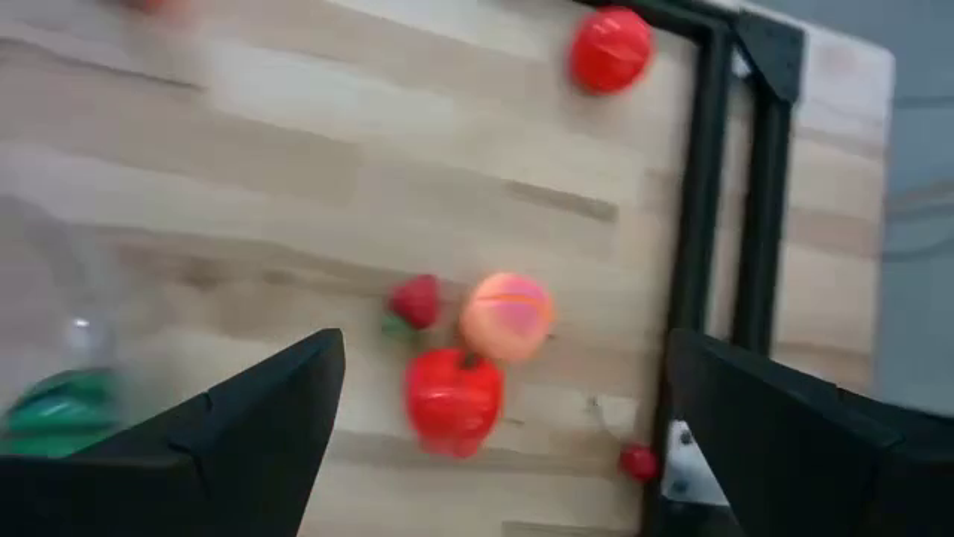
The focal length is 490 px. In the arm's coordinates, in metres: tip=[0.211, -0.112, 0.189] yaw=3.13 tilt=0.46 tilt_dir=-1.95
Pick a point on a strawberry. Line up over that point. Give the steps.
Strawberry: at (415, 303)
Going straight down, the gripper lands at: (438, 319)
Gap right in the image ≈ -0.014 m
Gap up in the image ≈ 0.009 m
Image right, in the arm's axes = (cos(yaw), sin(yaw)) = (cos(3.13), sin(3.13)) = (-1.000, 0.012)
Image up, in the arm's axes = (-sin(yaw), cos(yaw)) = (-0.012, -1.000)
Move = gap right × image right + gap up × image up = -0.014 × (-1.000, 0.012) + 0.009 × (-0.012, -1.000) = (0.014, -0.009) m
New position = tip + move = (0.211, -0.112) + (0.014, -0.009) = (0.225, -0.121) m
Distance to move = √(0.014² + (-0.009)²) = 0.017 m
Lined up to begin with (within 0.02 m)? 0.017 < 0.02, so yes
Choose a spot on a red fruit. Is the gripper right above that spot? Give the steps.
Red fruit: at (455, 402)
Going straight down, the gripper lands at: (438, 319)
Gap right in the image ≈ 0.007 m
Gap up in the image ≈ -0.044 m
Image right, in the arm's axes = (cos(yaw), sin(yaw)) = (cos(3.13), sin(3.13)) = (-1.000, 0.012)
Image up, in the arm's axes = (-sin(yaw), cos(yaw)) = (-0.012, -1.000)
Move = gap right × image right + gap up × image up = 0.007 × (-1.000, 0.012) + (-0.044) × (-0.012, -1.000) = (-0.006, 0.044) m
New position = tip + move = (0.211, -0.112) + (-0.006, 0.044) = (0.205, -0.068) m
Distance to move = √((-0.006)² + 0.044²) = 0.044 m
Lined up (within 0.02 m)? 0.044 ≥ 0.02, so no
